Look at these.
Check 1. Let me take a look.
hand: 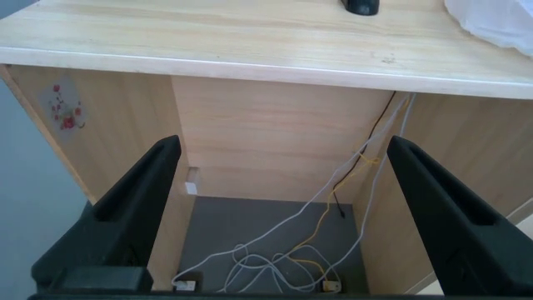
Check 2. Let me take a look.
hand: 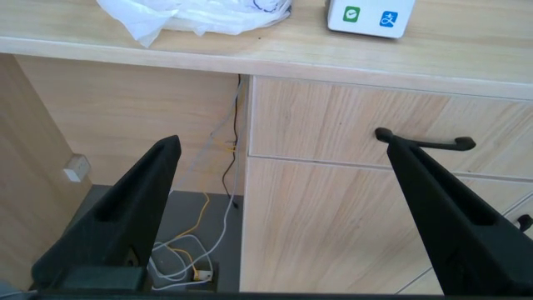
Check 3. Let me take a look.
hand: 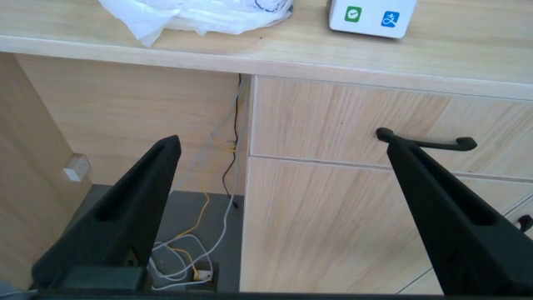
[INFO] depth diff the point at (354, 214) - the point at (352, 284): -0.250 metres
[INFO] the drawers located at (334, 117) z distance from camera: 0.334 metres
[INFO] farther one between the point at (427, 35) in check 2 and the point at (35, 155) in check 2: the point at (35, 155) in check 2
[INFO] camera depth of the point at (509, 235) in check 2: 0.078 metres
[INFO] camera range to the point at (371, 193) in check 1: 1.141 metres
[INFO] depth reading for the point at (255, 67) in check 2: 0.294 metres
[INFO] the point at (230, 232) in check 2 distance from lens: 1.222 metres
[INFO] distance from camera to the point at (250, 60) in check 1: 0.282 metres
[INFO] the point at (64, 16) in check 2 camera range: 0.345 metres
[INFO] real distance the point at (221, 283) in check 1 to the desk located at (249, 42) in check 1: 1.024 metres
